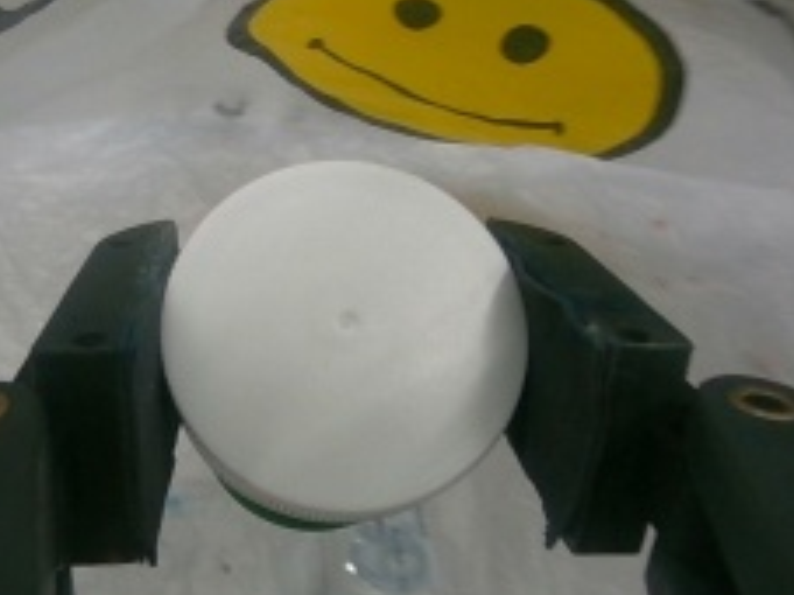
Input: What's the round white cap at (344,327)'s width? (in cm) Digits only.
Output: 3.7
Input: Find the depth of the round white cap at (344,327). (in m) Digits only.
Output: 0.076
